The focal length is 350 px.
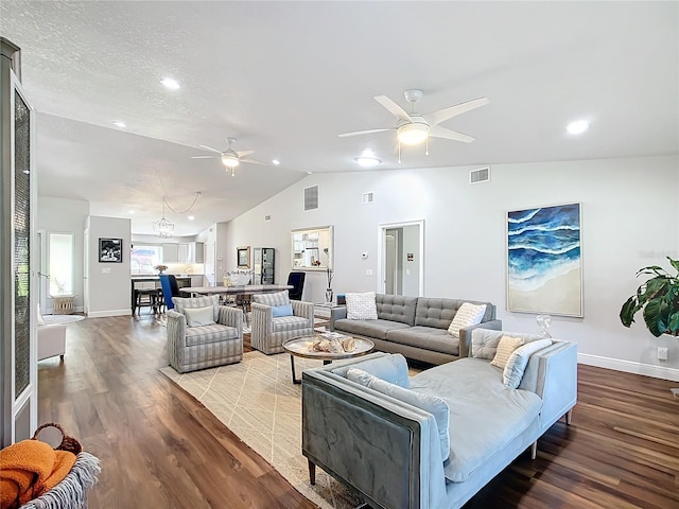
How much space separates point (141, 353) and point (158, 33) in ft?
14.5

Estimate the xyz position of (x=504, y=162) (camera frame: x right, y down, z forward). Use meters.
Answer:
(2.52, -1.40, 5.28)

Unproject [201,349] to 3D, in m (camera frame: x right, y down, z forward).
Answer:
(-1.73, 1.19, 4.32)

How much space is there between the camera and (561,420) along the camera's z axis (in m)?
3.11

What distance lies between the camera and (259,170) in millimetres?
8242

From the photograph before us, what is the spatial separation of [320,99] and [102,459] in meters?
3.50

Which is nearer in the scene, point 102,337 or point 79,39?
point 79,39

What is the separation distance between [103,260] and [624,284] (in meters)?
10.3

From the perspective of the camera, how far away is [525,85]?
107 inches

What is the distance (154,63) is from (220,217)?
941cm

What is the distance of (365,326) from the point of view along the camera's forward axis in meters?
5.02

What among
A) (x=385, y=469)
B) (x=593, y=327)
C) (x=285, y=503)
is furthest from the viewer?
(x=593, y=327)

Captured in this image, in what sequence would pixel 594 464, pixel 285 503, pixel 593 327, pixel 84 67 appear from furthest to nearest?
pixel 593 327 > pixel 84 67 > pixel 594 464 > pixel 285 503

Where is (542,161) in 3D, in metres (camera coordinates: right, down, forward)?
(2.91, -1.33, 4.95)

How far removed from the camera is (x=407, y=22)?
2.11 metres

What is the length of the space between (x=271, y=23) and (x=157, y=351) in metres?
4.87

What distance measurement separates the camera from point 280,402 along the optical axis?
3441 millimetres

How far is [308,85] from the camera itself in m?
3.14

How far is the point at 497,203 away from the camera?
547cm

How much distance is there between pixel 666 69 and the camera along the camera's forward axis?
2.29 m

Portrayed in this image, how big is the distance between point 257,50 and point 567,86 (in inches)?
93.5

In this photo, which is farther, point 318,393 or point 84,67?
point 84,67

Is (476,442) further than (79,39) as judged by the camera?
No
